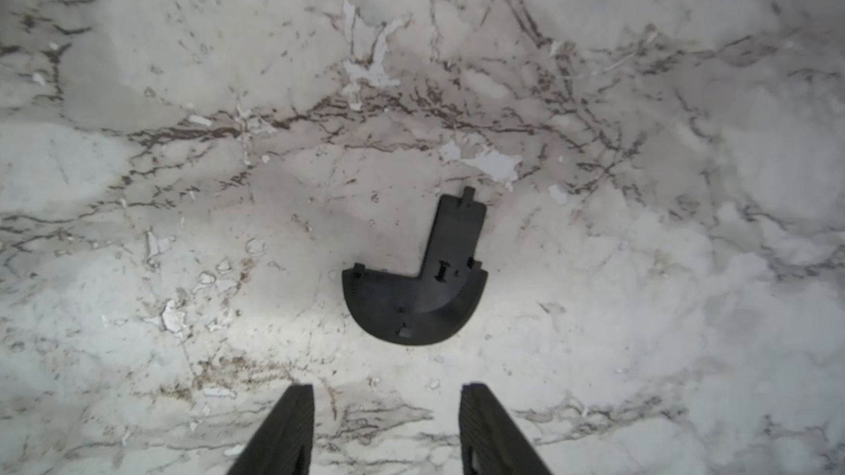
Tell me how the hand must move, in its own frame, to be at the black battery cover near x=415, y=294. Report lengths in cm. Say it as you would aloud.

Right one centimetre, then up zero centimetres, then forward four centimetres.

